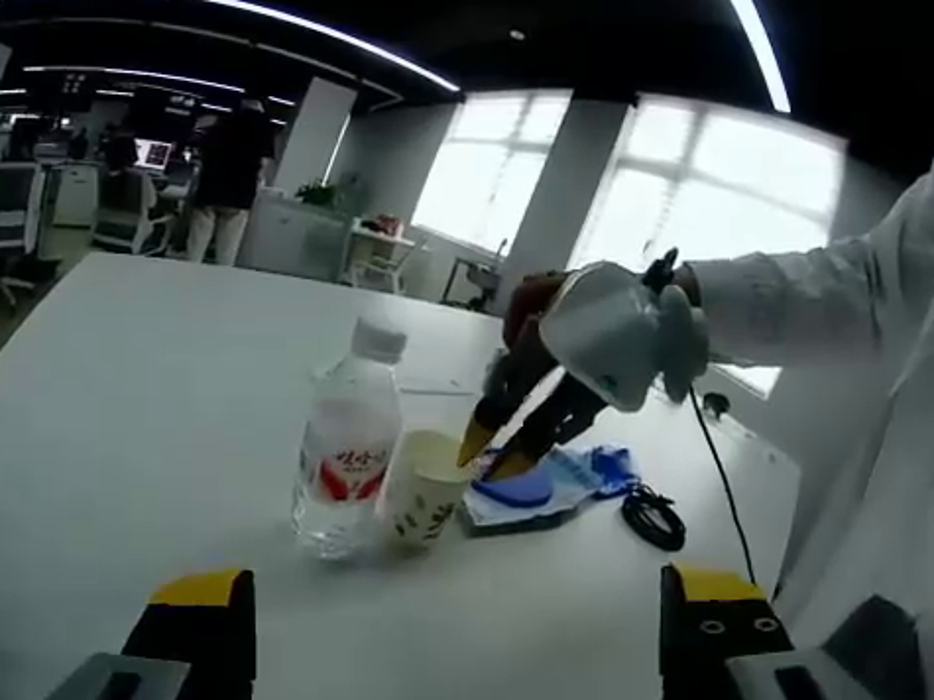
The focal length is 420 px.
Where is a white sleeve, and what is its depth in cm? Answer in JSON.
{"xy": [795, 288], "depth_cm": 22.8}
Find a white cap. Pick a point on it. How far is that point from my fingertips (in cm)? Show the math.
Where the fingertips would meet: at (449, 551), depth ≈ 12.4 cm
White cap: at (376, 341), depth ≈ 23.1 cm
Ahead = object depth - fingertip depth = 23.1 - 12.4 = 10.7 cm
Right of the fingertips ≈ -4.4 cm
Down from the fingertips ≈ -7.9 cm
Total distance = sqrt(ahead^2 + right^2 + down^2) = sqrt(10.7^2 + (-4.4)^2 + (-7.9)^2) = 14.0 cm
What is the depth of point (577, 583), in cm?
35.3
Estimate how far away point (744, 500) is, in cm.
72.0
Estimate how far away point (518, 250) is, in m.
3.405
